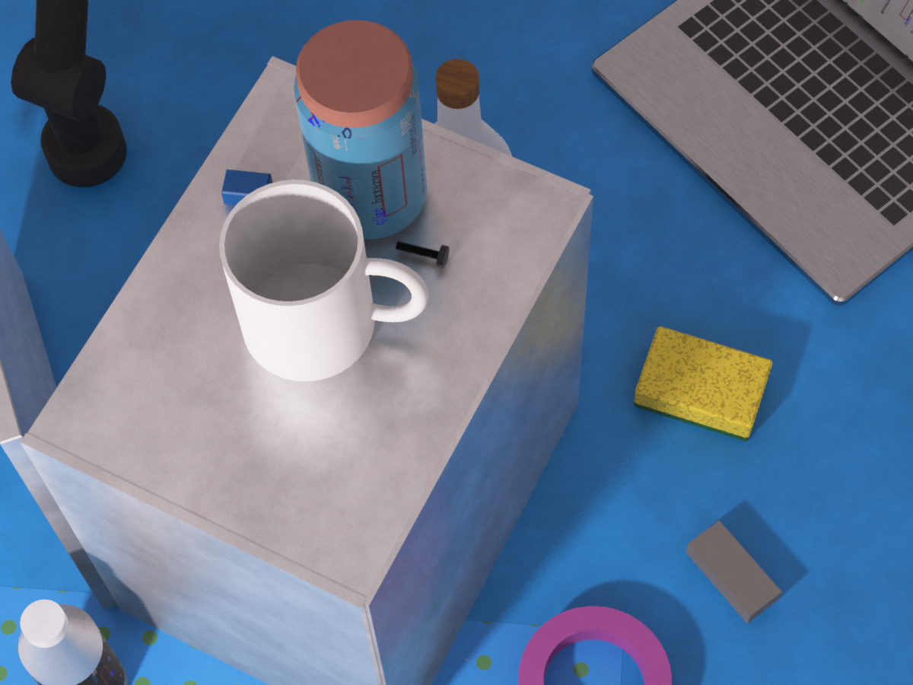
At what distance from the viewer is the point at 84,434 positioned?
1165mm

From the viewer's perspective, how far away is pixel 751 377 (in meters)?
1.499

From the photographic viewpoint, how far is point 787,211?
62.38 inches

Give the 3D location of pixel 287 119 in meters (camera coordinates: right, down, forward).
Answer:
(-0.112, -0.148, 1.261)

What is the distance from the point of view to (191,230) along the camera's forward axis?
1.226 meters

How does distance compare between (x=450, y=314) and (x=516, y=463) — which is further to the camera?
(x=516, y=463)

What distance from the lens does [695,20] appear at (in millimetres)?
1670

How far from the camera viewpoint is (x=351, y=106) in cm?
109.0

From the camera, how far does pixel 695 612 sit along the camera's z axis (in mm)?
1448

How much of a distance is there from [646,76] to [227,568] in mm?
667

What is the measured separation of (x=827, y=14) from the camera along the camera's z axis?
1.670 metres

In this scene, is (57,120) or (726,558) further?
(57,120)

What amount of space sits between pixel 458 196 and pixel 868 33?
0.585m

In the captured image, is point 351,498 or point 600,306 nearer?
point 351,498

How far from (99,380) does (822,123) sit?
2.368ft

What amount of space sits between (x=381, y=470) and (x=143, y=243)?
1.730ft

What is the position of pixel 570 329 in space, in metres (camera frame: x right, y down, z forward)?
(0.081, -0.009, 1.352)
